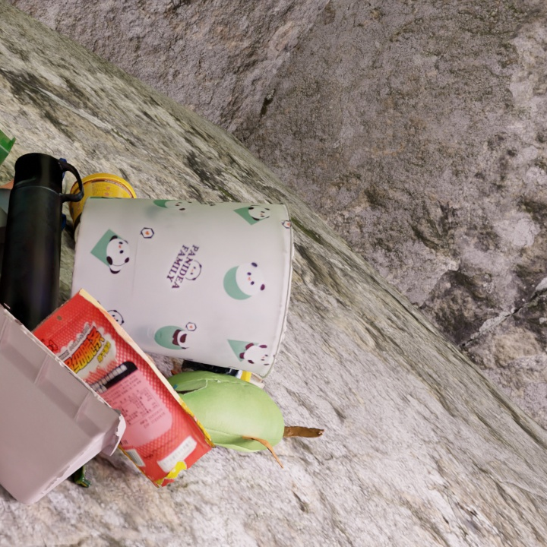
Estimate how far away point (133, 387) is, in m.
0.673
